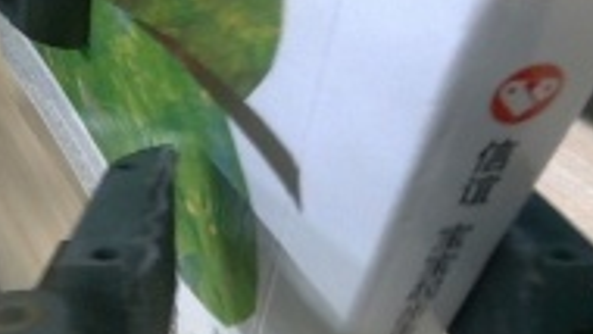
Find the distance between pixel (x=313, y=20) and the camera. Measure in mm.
68 mm
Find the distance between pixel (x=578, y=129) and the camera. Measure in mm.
182 mm
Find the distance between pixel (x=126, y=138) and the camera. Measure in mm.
144 mm
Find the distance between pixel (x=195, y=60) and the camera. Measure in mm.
93 mm
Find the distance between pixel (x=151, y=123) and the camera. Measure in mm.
122 mm
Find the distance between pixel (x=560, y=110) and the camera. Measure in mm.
64 mm
